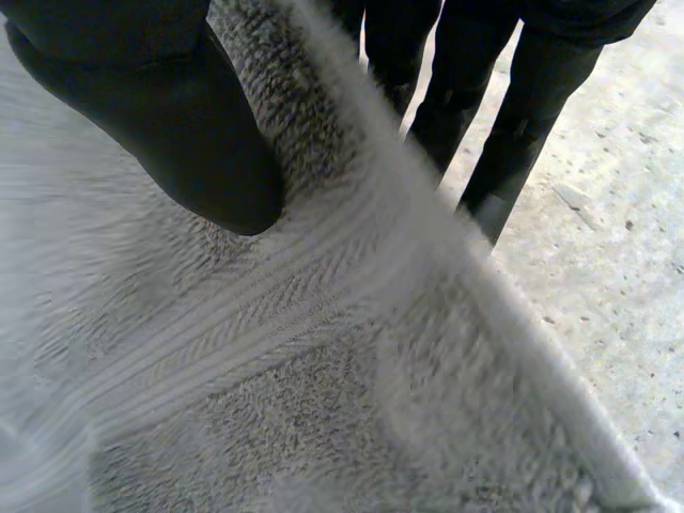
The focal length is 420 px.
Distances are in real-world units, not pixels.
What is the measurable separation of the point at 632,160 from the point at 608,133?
0.046 metres

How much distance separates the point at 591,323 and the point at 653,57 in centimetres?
35.2

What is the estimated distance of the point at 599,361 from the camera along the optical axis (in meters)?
0.508

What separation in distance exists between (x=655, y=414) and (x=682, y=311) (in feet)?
0.408

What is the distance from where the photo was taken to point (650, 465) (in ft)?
1.579

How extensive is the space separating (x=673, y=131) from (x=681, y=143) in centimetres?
1.7

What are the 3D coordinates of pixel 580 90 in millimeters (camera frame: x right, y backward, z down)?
(322, -553, -216)

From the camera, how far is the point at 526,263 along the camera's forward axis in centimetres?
54.3

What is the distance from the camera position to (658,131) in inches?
20.63

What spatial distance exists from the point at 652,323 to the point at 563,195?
0.185 meters

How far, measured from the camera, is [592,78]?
1.809 ft

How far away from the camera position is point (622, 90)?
0.541 meters

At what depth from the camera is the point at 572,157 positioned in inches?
21.47

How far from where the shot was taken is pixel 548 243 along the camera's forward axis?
54.0cm

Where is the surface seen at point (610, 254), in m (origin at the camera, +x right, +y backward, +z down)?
(0.339, -0.520, 0.002)

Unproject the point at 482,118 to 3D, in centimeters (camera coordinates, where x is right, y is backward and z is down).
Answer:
(20.0, -58.1, -18.7)

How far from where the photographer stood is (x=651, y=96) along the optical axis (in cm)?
53.1

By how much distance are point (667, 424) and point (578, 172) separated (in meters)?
0.316
